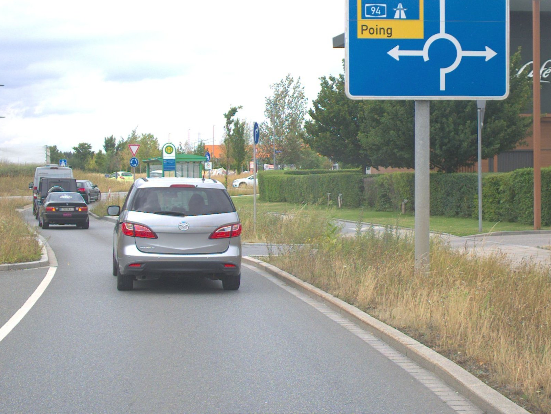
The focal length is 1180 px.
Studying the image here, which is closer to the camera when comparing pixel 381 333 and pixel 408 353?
pixel 408 353

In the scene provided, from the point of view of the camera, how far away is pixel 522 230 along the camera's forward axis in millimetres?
30138

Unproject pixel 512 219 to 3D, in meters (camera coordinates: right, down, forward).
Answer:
(6.86, 0.35, 34.19)

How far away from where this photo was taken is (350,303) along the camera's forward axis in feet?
47.2

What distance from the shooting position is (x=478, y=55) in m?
17.7

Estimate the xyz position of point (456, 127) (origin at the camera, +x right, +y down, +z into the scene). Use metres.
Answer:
(5.70, -2.48, 37.15)

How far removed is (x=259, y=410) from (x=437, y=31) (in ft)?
34.7

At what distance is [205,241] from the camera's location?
51.7 feet

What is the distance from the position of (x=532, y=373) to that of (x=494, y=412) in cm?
68

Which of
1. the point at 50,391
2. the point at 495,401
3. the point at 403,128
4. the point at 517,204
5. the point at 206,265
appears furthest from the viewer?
the point at 403,128

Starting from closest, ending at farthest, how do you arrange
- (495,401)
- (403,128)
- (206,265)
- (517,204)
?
(495,401) → (206,265) → (517,204) → (403,128)

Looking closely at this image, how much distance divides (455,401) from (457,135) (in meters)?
29.5

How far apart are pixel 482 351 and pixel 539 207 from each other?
74.5 feet

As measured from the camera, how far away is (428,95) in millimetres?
17629

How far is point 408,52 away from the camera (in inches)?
692

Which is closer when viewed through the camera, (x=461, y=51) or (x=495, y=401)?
(x=495, y=401)

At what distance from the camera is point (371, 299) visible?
13.7 m

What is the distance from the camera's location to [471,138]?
36923 millimetres

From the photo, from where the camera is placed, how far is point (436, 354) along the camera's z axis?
33.1 ft

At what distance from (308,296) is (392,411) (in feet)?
27.8

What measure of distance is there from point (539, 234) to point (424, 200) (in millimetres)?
12152

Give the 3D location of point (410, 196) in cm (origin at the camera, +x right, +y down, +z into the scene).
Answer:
(491, -38, 4290)

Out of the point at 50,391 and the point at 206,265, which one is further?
the point at 206,265
